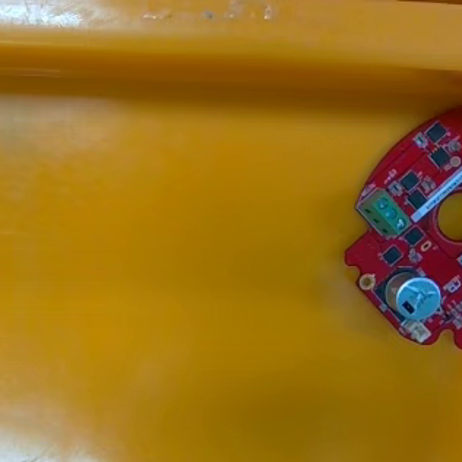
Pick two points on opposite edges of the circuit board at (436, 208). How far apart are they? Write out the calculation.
Actual size ≈ 8.4 cm
Opposite edges: (436, 117), (436, 339)
Apparent size = 339 - 117 = 222 px
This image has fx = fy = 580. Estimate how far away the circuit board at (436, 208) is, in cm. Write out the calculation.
Depth = focal length * actual size / apparent size = 580 * 8.4 / 222 = 21.9 cm
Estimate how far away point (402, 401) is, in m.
0.251
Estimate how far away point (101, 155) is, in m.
0.211
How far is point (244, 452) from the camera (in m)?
0.258
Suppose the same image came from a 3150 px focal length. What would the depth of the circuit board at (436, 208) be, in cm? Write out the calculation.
Depth = focal length * actual size / apparent size = 3150 * 8.4 / 222 = 119.2 cm
